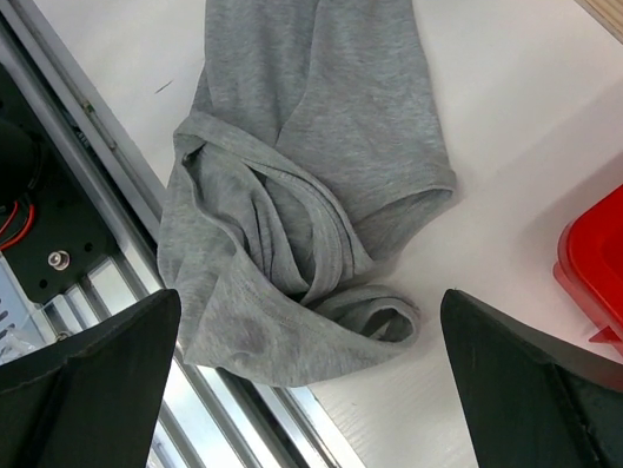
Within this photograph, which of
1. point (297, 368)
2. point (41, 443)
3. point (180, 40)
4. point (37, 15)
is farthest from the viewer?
point (37, 15)

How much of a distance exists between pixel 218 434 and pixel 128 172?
0.659 ft

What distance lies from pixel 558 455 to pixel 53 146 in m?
0.364

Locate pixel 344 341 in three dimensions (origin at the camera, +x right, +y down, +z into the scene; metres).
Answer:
(0.018, 0.058, 0.250)

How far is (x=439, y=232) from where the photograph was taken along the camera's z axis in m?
0.285

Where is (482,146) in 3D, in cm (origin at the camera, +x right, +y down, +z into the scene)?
(10.8, -5.5, 29.2)

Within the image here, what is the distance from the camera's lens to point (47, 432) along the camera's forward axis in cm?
7.6

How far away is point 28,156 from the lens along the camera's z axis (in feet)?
1.034

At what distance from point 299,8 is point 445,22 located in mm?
100

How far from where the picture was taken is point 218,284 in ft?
0.833

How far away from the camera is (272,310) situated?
0.248 m

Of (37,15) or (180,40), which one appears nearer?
(180,40)

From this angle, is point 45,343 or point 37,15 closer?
point 45,343

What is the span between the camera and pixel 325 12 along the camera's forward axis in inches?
12.30

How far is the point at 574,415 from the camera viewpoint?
7.4cm

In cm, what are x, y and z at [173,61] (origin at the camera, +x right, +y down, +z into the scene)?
(-10.2, -12.7, 34.2)

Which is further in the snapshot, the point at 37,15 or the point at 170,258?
the point at 37,15

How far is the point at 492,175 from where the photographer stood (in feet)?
0.943

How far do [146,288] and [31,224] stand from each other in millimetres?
96

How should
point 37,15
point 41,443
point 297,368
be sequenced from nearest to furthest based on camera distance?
point 41,443 → point 297,368 → point 37,15

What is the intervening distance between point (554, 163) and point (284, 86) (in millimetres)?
178

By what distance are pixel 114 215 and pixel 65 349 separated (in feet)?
0.822

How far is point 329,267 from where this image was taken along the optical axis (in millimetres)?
258
